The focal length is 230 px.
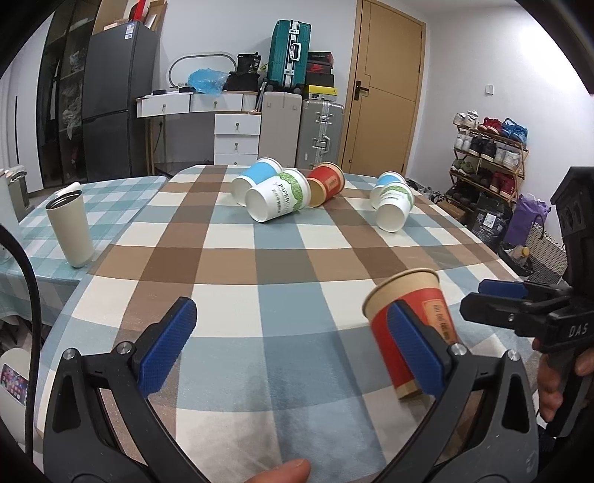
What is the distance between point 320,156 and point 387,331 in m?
1.751

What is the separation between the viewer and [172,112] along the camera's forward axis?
4.384 feet

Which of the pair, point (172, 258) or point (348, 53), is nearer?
point (172, 258)

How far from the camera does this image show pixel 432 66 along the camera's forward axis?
1.751m

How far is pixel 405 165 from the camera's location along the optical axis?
8.163 feet

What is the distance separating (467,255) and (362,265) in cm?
24.0

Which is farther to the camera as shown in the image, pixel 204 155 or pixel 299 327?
pixel 204 155

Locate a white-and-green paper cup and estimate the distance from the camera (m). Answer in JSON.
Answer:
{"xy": [279, 201], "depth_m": 0.326}

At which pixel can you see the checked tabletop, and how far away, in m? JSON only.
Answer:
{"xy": [282, 260], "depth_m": 0.269}

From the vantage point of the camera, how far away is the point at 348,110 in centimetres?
205.9

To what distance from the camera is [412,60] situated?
1808mm

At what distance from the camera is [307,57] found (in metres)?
1.387

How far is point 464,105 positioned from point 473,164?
0.682 meters

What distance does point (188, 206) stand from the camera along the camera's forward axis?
36.7 centimetres

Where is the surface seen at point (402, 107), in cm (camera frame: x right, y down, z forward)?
(127.3, -144.5, 210.7)

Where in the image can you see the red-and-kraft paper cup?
(385, 336)

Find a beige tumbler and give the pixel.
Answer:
(71, 227)

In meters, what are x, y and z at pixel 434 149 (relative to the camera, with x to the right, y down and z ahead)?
(1.584, -0.931, 2.049)

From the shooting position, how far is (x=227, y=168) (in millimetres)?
589

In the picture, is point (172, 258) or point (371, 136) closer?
point (172, 258)

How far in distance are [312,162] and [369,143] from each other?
0.957m
